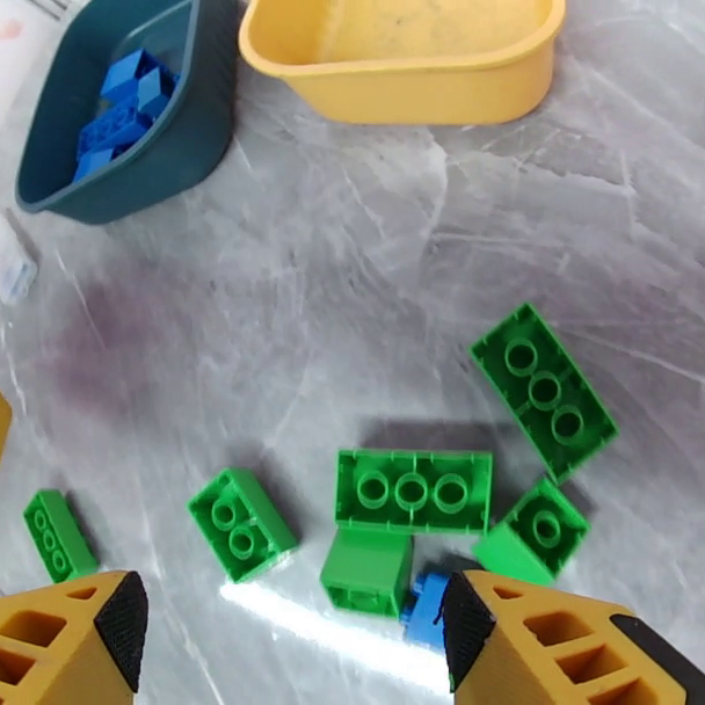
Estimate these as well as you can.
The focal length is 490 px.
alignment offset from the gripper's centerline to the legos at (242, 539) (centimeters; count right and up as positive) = [-2.4, -9.1]
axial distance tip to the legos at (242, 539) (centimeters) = 9.6
